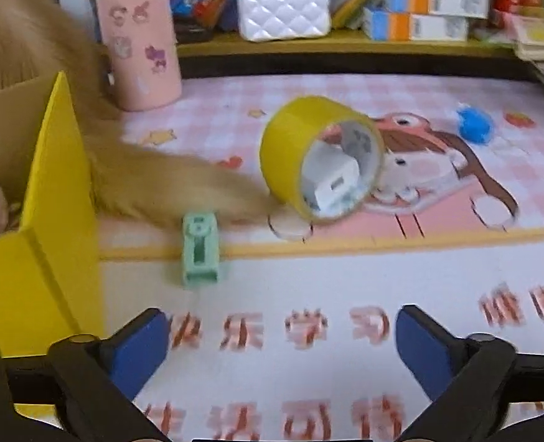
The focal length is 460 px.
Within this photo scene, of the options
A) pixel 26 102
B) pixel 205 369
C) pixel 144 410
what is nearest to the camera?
pixel 144 410

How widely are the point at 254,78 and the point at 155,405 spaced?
0.475 m

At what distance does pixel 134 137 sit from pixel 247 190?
0.192 m

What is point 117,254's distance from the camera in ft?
1.064

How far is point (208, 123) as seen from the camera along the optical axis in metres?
0.495

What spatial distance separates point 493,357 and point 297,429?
15.1 cm

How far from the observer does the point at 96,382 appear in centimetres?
7.9

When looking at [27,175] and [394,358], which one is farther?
[27,175]

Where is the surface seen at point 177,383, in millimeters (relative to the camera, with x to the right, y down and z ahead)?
(-52, 88, 238)

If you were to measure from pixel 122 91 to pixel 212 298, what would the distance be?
1.121 ft

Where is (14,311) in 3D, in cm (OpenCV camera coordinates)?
(-10.8, 3.9, 17.1)

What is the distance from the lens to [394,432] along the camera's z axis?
206mm

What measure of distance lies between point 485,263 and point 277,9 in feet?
1.456

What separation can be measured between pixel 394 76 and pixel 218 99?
0.240 meters

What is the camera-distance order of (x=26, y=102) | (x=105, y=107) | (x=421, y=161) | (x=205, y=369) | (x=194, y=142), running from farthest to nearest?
(x=105, y=107) > (x=194, y=142) > (x=421, y=161) > (x=26, y=102) > (x=205, y=369)

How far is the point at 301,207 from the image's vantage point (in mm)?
319

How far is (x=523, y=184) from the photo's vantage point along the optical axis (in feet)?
1.215

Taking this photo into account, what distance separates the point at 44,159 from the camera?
204 millimetres

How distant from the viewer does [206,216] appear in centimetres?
33.2

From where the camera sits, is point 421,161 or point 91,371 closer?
point 91,371

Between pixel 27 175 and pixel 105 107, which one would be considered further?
pixel 105 107

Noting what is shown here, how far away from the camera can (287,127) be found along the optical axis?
0.303 meters

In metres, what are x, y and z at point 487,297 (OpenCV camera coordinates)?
(0.137, 0.050, 0.272)
